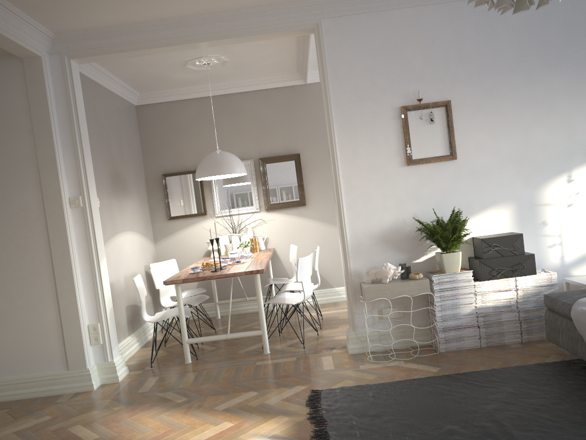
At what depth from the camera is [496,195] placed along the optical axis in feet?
13.3

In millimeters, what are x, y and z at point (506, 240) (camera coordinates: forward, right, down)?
(3863, 1623, 98)

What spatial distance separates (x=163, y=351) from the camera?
4.90 m

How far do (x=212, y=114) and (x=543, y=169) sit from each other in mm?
3753

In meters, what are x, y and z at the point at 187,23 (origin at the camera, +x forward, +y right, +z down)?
(3.95, -0.82, -1.59)

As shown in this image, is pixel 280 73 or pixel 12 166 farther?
pixel 280 73

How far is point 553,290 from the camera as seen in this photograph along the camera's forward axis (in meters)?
3.82

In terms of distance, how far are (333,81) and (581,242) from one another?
2.36m

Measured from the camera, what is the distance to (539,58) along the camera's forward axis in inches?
157

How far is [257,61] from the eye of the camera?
535 cm

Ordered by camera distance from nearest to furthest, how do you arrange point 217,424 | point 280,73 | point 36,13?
point 217,424 → point 36,13 → point 280,73

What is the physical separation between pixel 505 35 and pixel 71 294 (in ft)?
13.0

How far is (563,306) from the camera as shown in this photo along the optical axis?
10.7 feet

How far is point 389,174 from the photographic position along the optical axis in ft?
13.3

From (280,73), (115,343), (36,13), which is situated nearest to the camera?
(36,13)

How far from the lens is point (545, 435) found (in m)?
2.44

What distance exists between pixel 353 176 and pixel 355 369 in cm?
148

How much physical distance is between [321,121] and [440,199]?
249 centimetres

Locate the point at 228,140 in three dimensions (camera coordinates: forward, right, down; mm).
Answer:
(6162, -782, -1060)

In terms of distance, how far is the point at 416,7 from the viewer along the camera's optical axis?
3.98 m

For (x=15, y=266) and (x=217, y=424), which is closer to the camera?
(x=217, y=424)

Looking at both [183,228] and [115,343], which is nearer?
[115,343]

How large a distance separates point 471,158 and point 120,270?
133 inches
